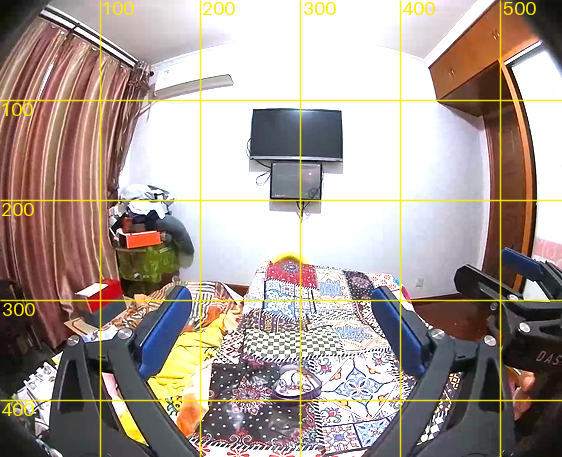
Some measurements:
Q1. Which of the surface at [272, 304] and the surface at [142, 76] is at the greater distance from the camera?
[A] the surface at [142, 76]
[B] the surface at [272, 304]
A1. [A]

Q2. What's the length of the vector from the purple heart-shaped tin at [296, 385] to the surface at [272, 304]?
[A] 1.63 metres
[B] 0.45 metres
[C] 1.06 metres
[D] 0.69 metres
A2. [B]

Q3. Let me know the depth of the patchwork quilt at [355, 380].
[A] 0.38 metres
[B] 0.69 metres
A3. [A]

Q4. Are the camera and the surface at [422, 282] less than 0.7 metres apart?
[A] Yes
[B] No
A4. [B]

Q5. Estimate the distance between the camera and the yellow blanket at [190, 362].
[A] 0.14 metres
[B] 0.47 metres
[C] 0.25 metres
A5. [B]

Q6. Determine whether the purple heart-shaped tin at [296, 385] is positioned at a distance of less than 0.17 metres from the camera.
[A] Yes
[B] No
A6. [B]

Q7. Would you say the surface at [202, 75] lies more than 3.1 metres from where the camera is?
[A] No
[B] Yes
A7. [A]

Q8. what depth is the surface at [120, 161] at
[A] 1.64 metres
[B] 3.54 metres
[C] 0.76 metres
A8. [A]

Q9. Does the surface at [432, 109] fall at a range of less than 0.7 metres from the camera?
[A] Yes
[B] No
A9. [B]

